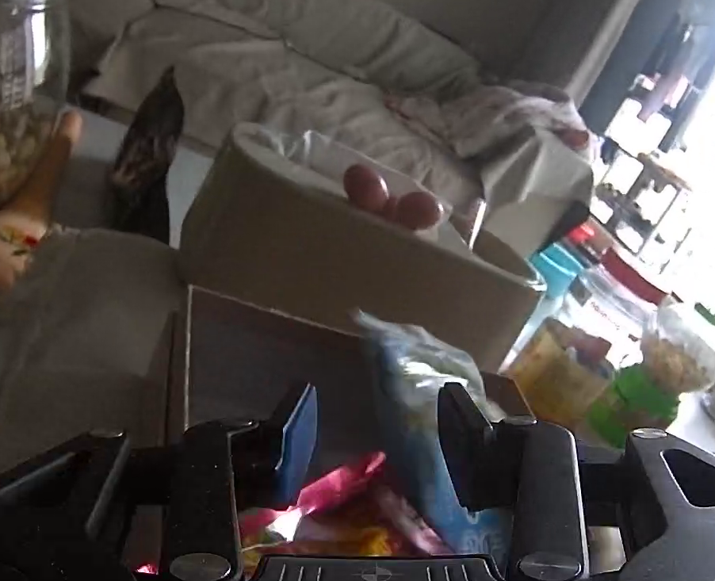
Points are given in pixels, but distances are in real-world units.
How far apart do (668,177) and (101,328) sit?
350.5 centimetres

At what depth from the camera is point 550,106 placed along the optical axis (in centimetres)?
168.8

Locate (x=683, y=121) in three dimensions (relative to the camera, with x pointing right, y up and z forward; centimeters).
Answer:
(182.4, 92.3, 287.5)

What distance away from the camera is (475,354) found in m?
0.401

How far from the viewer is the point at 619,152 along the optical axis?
140.06 inches

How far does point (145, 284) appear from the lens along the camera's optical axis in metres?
0.344

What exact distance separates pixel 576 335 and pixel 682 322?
0.381 ft

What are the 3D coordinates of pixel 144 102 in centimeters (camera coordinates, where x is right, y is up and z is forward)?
(-26.1, 22.6, 66.8)

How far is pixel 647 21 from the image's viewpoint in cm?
187.1

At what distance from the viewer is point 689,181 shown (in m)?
3.092

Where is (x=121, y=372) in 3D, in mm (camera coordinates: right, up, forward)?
(-118, -42, 280)

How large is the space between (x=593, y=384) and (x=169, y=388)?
0.346 metres

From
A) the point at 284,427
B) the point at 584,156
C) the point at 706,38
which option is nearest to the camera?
the point at 284,427

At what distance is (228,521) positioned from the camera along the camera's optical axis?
0.243 feet

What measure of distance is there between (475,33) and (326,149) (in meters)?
2.025

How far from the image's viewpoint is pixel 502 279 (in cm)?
37.3

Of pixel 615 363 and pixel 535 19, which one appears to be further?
pixel 535 19

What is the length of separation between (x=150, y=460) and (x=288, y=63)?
1.587 meters

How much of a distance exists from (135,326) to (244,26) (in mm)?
1590

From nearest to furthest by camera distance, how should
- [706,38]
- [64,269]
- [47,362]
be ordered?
[47,362]
[64,269]
[706,38]

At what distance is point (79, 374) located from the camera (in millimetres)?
268

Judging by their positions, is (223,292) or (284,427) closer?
(284,427)
